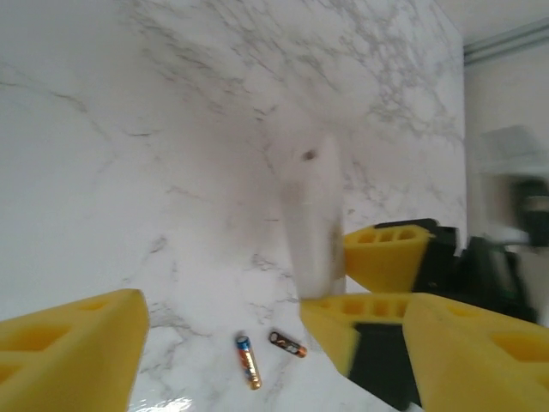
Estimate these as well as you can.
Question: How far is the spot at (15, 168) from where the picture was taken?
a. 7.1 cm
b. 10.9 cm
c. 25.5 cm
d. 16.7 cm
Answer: d.

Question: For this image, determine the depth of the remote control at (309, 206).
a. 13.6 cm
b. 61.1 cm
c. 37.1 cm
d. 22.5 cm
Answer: a.

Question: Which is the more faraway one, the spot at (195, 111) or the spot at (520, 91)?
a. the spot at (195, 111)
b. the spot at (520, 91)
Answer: b.

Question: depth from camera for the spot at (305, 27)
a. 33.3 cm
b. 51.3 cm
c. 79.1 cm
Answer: a.

